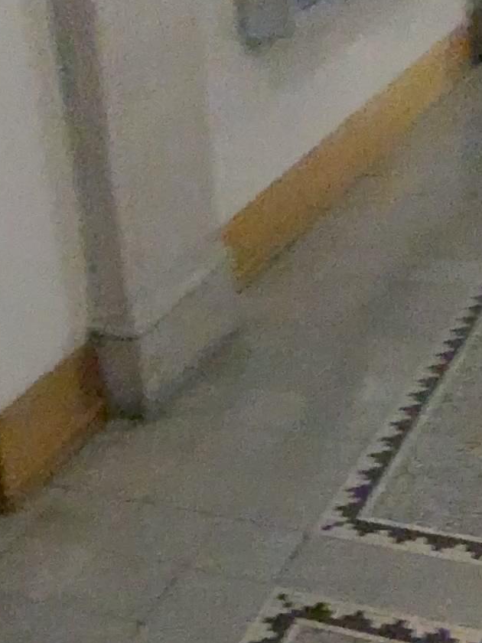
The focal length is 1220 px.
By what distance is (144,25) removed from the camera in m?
3.17

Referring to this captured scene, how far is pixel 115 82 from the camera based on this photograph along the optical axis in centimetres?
297

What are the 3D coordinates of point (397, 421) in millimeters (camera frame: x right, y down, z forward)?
(388, 250, 3039)

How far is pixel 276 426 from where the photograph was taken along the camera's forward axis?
3.06 m

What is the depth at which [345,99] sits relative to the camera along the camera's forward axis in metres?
4.97

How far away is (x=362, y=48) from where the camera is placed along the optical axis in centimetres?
512

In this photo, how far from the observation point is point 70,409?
9.97 ft

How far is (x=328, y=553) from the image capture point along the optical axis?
2.55 m

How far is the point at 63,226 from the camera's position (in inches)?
117

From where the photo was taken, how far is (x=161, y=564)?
2.54 m
